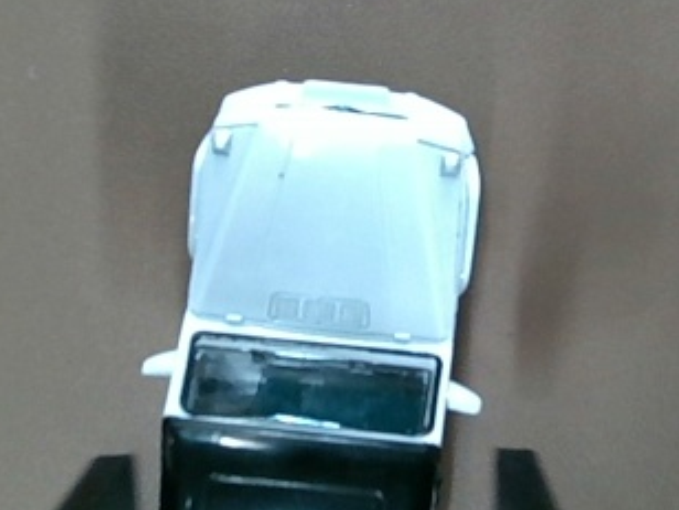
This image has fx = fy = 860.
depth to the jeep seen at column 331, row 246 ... 0.138 m
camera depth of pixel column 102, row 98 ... 0.166 m
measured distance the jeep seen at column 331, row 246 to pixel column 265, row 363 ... 0.021 m
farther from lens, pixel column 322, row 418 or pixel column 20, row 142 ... pixel column 20, row 142
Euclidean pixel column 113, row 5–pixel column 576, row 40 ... 0.088 m
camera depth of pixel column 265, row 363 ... 0.136 m
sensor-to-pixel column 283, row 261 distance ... 0.138 m
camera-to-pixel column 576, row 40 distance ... 0.157 m
